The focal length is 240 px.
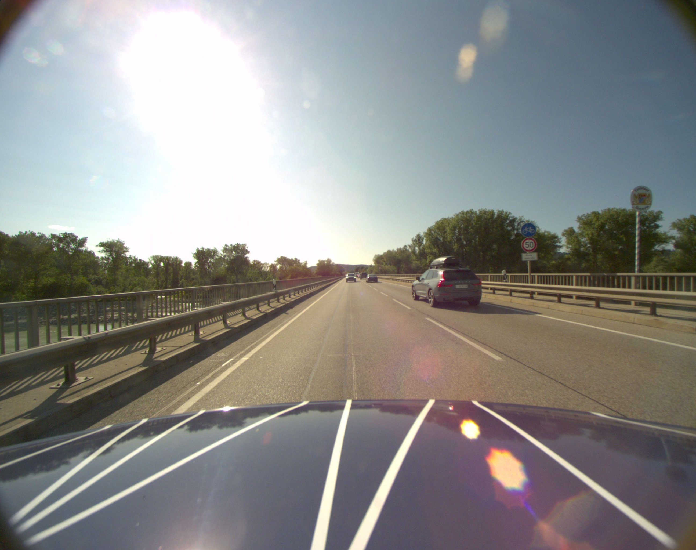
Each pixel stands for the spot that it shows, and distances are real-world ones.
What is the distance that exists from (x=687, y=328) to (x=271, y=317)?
1128cm

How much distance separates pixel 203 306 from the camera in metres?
8.14

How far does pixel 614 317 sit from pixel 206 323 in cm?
1052

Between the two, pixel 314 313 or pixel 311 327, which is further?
pixel 314 313

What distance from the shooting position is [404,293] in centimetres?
1758

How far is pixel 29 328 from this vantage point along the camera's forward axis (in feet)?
12.1

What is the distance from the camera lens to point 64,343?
418 cm

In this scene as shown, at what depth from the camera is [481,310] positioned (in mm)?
9261

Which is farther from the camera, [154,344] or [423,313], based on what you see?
[423,313]

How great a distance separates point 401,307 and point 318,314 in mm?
3752

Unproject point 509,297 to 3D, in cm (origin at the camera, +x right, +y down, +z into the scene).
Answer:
(737, 93, 1125)

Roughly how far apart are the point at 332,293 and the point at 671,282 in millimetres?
17704

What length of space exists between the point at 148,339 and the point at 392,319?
656 centimetres

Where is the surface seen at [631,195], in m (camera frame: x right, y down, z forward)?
(8.38, -2.44, 7.26)

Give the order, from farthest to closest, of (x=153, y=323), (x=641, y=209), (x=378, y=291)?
(x=378, y=291)
(x=641, y=209)
(x=153, y=323)

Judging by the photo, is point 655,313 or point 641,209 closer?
point 655,313

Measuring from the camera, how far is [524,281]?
39.1 feet

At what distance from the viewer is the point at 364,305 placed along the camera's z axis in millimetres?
12262

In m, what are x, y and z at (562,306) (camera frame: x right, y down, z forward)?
(7.42, 1.00, 8.50)

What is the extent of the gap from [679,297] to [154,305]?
1192cm

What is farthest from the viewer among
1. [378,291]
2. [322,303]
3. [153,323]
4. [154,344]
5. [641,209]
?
[378,291]

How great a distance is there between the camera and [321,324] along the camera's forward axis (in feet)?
26.5

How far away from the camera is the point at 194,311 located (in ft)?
24.9
